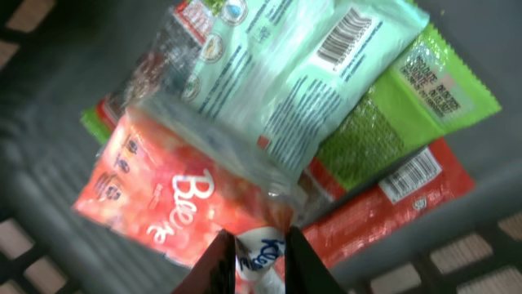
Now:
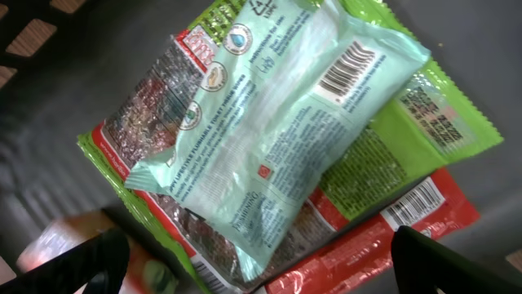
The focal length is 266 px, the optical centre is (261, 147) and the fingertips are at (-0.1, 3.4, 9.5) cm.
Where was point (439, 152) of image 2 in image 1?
[437, 122]
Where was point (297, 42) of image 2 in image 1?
[292, 10]
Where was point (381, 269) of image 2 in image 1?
[377, 238]
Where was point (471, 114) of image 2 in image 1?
[469, 83]
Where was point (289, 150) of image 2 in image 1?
[286, 121]
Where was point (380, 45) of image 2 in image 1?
[377, 11]
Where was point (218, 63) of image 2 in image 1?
[215, 34]
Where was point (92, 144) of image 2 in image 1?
[96, 120]
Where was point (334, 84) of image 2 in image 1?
[331, 53]
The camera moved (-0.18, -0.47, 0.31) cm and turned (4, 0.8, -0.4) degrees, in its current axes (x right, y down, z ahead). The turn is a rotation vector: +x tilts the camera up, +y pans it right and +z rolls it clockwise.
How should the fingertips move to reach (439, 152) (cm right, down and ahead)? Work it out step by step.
Match in image 1: (437, 122)
Lens distortion: small
Without the rotation = (437, 122) rotated by (-4, -0.8, 0.4) degrees = (431, 142)
Disparity in y = 142 - 152 = -10 px
Pixels from centre = 142 - 147 = -5 px
Depth = (focal length * move down - pixels from centre * move ahead) / disparity = (266 * (-0.47) - (-5) * 0.31) / (-10) = (-125.02 - (-1.55)) / (-10) = -123.47 / (-10) = 12.3 cm
Right of the camera = (x - centre x) * depth / focal length = (439 - 261) * 12.3 / 266 = 8.2 cm
Down from the camera = (y - centre y) * depth / focal length = (152 - 147) * 12.3 / 266 = 0.2 cm
Offset = (right, down, depth) - fingertips = (8.2, 0.2, 12.3) - (-0.1, 3.4, 9.5) = (8.3, -3.2, 2.8) cm
Would the fingertips close on that exact spot? no
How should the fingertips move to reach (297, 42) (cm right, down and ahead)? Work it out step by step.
Match in image 1: (292, 10)
Lens distortion: small
Without the rotation = (292, 10) rotated by (-4, -0.8, 0.4) degrees = (288, 33)
Disparity in x = 288 - 297 = -9 px, too small to triangulate
Depth: about 10.6 cm
Right of the camera = (x - centre x) * depth / focal length = (297 - 261) * 10.6 / 266 = 1.4 cm
Down from the camera = (y - centre y) * depth / focal length = (42 - 147) * 10.6 / 266 = -4.2 cm
Offset = (right, down, depth) - fingertips = (1.4, -4.2, 10.6) - (-0.1, 3.4, 9.5) = (1.5, -7.6, 1.1) cm
Would the fingertips close on that exact spot? no
